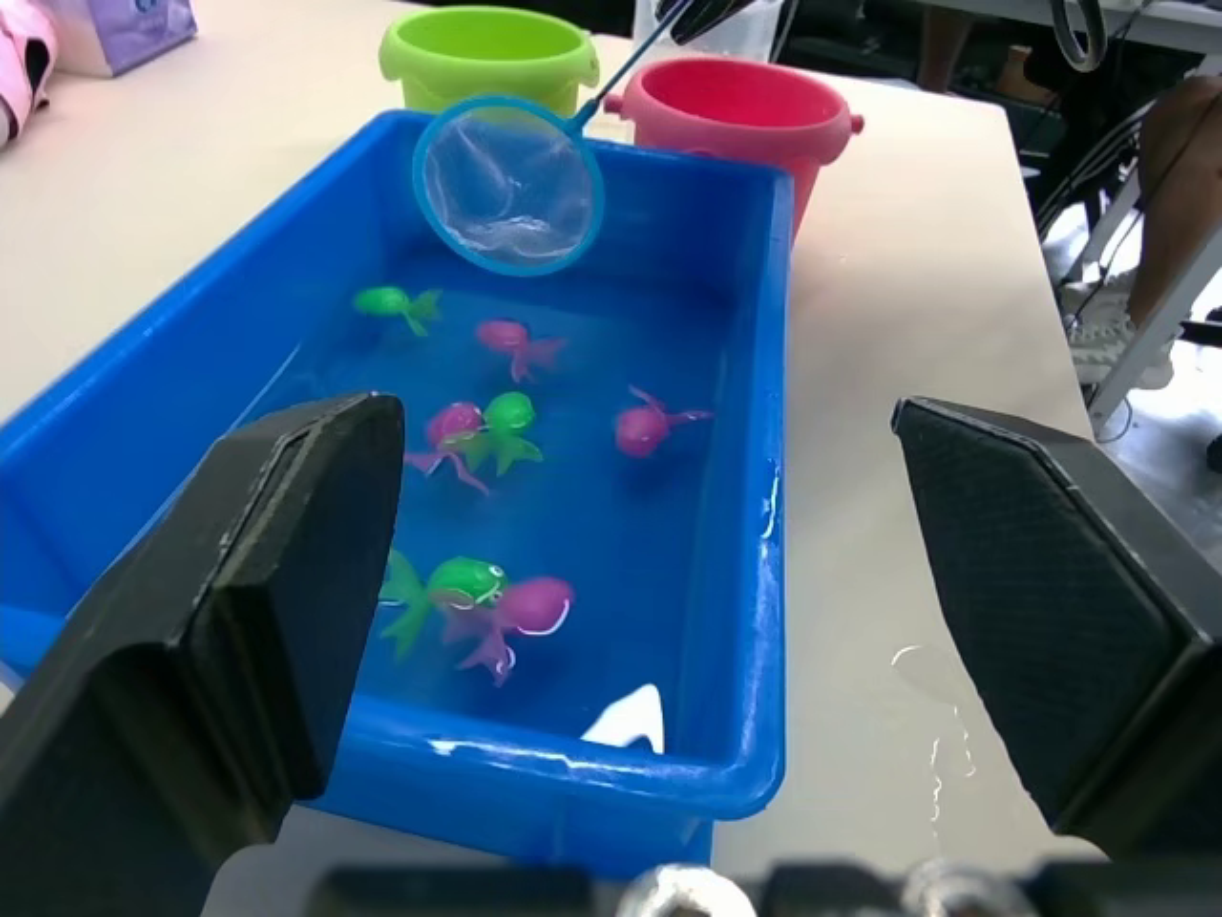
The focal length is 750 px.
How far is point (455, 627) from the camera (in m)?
0.203
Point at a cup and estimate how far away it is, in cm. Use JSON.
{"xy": [676, 90], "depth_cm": 39.3}
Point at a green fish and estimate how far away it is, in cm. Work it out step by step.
Position in the image: (384, 300)
Edges: (355, 306), (437, 314)
Span in the image = sqrt((437 - 355)^2 + (314 - 306)^2) = 82 px
True span ≈ 3.3 cm
Depth = focal length * true span / span in the image = 750 * 3.3 / 82 = 30.2 cm
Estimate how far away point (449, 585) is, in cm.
20.3
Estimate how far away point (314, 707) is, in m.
0.067
